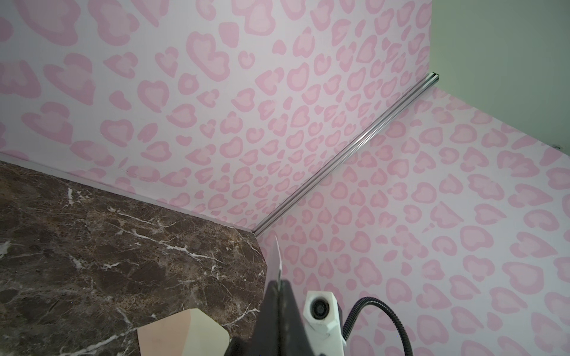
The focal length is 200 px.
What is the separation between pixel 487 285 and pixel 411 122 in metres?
0.535

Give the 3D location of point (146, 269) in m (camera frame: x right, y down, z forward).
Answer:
(-0.274, 0.180, 0.417)

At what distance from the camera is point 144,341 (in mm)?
337

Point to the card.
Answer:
[276,256]

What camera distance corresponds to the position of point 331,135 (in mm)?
767

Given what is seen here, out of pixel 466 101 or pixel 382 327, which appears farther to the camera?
pixel 466 101

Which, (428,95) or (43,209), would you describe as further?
(428,95)

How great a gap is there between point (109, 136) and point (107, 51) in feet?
0.527

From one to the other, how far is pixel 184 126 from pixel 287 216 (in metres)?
0.578

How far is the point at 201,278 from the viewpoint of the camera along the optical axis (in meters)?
0.515

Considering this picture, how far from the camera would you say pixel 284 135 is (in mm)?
659

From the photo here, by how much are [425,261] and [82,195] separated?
0.911 m

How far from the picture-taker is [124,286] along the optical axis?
36.7 cm

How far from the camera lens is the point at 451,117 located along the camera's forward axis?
2.349 feet

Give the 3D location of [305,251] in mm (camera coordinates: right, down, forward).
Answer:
(113, 283, 817)

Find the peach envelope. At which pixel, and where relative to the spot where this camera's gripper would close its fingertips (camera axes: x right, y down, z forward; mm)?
(181, 333), offset (-187, 235, 298)

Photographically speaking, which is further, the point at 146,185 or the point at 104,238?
the point at 146,185

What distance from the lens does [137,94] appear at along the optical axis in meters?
0.405

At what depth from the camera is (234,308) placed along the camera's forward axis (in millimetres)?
536
